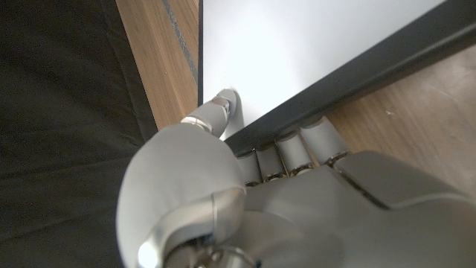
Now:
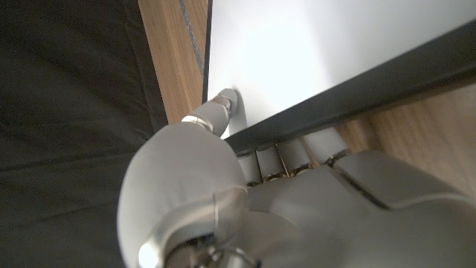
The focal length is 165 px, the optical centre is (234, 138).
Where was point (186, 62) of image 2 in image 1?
[172, 59]
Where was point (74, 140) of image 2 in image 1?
[56, 147]
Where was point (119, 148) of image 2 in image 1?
[105, 154]
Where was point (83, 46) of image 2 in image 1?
[63, 54]
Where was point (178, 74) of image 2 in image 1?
[165, 73]
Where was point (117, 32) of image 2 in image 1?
[99, 40]
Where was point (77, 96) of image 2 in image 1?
[58, 103]
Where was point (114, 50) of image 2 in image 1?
[97, 58]
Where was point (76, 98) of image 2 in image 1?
[57, 105]
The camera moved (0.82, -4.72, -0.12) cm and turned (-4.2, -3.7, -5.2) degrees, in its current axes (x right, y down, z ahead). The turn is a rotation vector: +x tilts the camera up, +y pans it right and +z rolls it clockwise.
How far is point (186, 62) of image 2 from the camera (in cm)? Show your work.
Same point in image 1: (172, 59)
Lens distortion: small, but non-square pixels can throw off triangulation
Depth ≈ 38.2 cm
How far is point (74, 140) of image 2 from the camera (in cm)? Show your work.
Same point in image 1: (56, 147)
Lens distortion: small
Without the rotation = (56, 147) rotated by (4.2, 3.7, 5.2) degrees = (78, 120)
Shift in y = 120 − 140 = -20 px
Pixels from centre = 120 − 138 = -18 px
Depth = (focal length × move down − pixels from centre × move ahead) / shift = (165 × (-4.72) − (-18) × (-0.12)) / (-20) = (-778.8 − 2.16) / (-20) = -780.96 / (-20) = 39.0 cm
